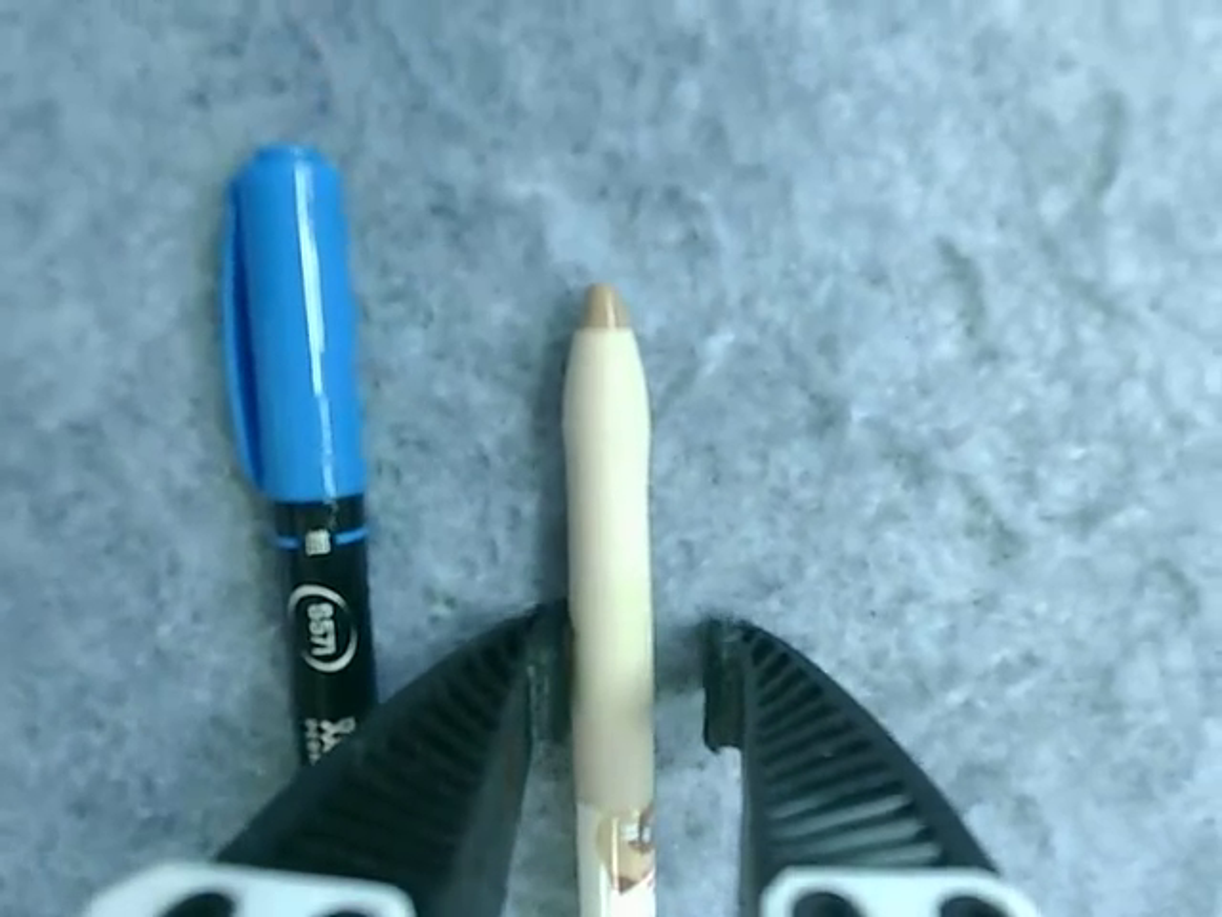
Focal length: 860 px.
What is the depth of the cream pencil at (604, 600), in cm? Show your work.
Actual size ≈ 1.2 cm
Edge pixels: (567, 601), (651, 600)
Size in pixels = √((651 - 567)² + (601 - 600)²) = 84 px
Depth = focal length · actual size / size in pixels = 860 · 1.2 / 84 = 12.3 cm
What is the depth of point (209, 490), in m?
0.119
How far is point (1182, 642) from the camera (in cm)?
13.4
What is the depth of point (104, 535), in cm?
11.8
